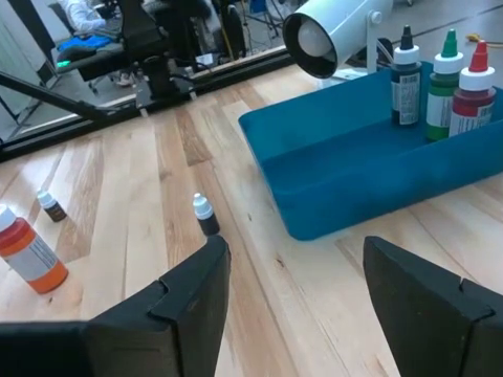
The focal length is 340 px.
The camera is separated from the blue bin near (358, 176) by 0.286 m.
To line the gripper up with the taller orange-red bottle, it needs to move 0.241 m to the left.
The blue bin lies to the gripper's right.
Looking down the gripper's axis, the fingertips are behind the taller orange-red bottle by 0.176 m.
